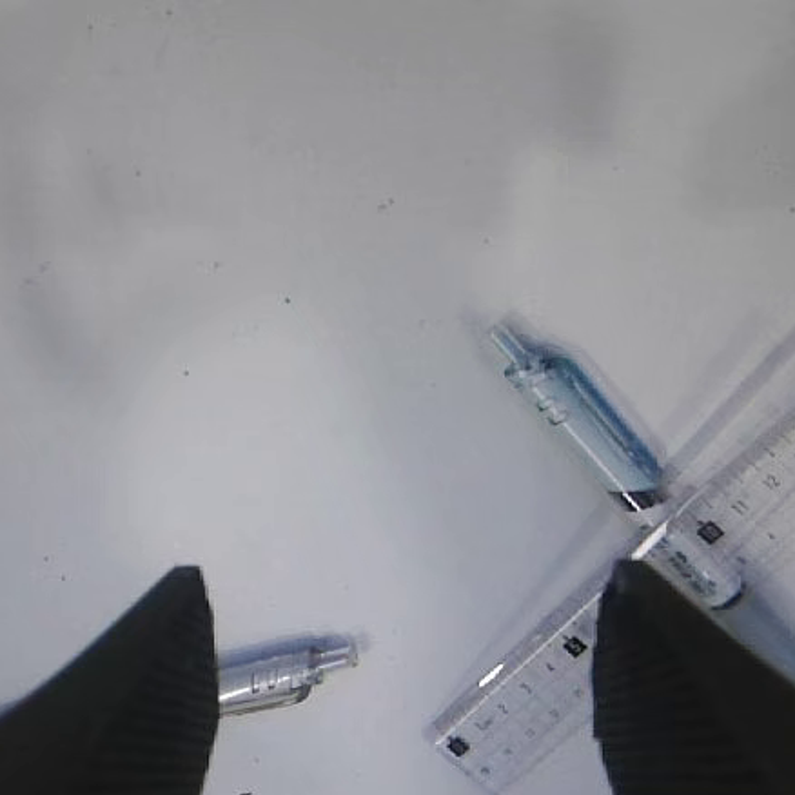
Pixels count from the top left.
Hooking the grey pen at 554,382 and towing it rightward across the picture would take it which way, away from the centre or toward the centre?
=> Away from the centre
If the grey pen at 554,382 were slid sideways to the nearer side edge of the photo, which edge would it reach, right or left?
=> Right
